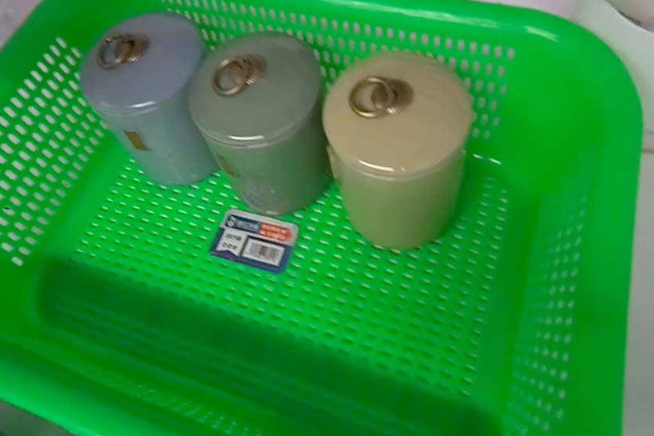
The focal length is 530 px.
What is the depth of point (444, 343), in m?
0.314
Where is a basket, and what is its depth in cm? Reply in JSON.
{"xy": [385, 397], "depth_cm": 30.3}
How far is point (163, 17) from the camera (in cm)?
34.4
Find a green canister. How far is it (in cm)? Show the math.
Location: (254, 90)
Edges: (250, 35), (265, 214)
Size in the image = sqrt((265 - 250)**2 + (214 - 35)**2) = 180 px
Actual size ~ 11.0 cm
Depth = focal length * actual size / size in the image = 530 * 11.0 / 180 = 32.4 cm
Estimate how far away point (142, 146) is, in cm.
34.9
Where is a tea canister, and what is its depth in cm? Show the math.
Location: (397, 104)
Edges: (374, 243), (409, 53)
Size in the image = sqrt((409 - 374)**2 + (243 - 53)**2) = 193 px
Actual size ~ 11.0 cm
Depth = focal length * actual size / size in the image = 530 * 11.0 / 193 = 30.2 cm
